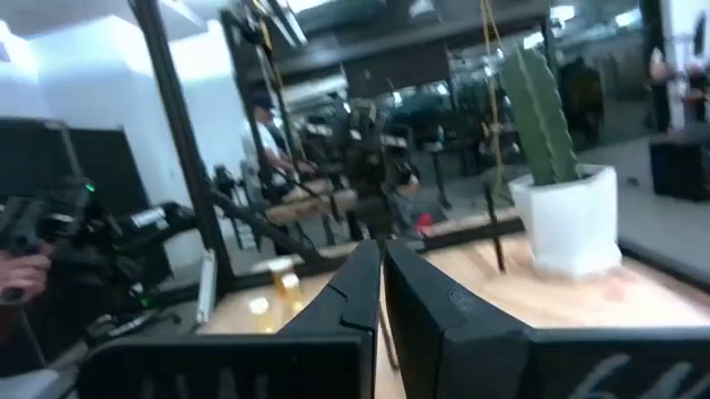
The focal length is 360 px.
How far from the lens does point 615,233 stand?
0.516m

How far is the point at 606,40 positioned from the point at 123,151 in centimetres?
556.2

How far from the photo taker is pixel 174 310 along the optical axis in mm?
764

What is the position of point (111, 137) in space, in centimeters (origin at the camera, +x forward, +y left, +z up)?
(342.8, 232.2, 55.1)

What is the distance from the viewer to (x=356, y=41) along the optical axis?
14.439 feet

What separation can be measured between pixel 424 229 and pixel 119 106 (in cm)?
377.5

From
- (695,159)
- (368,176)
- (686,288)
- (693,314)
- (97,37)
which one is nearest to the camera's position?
(693,314)

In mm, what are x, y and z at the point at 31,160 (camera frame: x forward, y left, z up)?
(2627, 2376, 258)

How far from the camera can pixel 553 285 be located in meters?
0.514

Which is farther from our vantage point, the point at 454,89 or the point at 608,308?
the point at 454,89

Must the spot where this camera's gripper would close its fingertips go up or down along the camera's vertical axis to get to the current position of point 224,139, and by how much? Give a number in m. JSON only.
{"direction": "up", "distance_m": 0.618}

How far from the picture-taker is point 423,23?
171.66 inches

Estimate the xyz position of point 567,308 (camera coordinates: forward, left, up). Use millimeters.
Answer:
(383, -232, -122)

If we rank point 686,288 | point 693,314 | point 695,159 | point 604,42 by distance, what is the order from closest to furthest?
point 693,314 < point 686,288 < point 695,159 < point 604,42

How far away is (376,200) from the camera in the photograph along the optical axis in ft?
2.392

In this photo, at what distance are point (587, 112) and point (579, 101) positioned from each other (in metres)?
0.169

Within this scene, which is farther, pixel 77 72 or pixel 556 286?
pixel 77 72

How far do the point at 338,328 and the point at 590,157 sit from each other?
529.5 cm

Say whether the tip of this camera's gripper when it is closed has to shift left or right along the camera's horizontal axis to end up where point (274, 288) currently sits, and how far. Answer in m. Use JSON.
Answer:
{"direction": "left", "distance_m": 0.176}

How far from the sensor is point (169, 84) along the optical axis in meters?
0.708

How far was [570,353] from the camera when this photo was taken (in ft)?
0.113

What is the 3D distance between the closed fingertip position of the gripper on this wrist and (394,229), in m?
0.659

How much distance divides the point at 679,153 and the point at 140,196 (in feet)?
15.761

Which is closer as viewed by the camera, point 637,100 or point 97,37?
point 97,37

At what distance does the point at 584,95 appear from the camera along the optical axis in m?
4.381

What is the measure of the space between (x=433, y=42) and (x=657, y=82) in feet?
7.573

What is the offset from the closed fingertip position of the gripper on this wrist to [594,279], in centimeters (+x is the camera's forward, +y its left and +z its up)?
(39.2, -33.0, -10.1)
